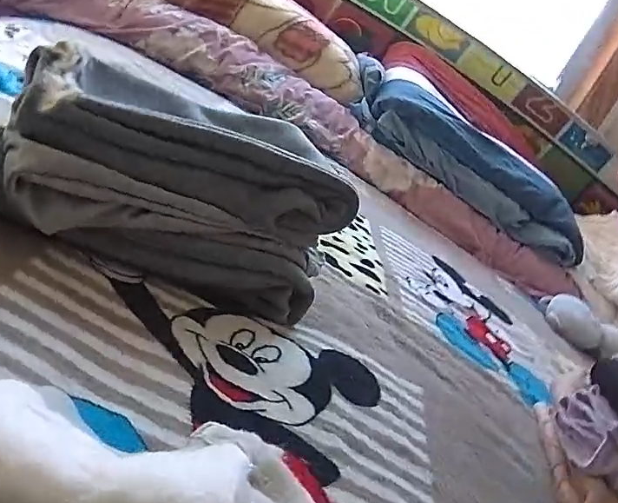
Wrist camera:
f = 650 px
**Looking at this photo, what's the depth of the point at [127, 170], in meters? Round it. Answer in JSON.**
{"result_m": 0.40}

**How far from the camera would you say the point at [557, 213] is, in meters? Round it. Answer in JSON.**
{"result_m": 1.33}

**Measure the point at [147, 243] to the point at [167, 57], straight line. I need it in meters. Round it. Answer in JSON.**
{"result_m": 0.83}

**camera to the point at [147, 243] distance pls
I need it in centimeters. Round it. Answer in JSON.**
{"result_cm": 42}

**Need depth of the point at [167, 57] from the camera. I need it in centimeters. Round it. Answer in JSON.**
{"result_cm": 115}

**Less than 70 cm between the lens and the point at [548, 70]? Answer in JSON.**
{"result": false}

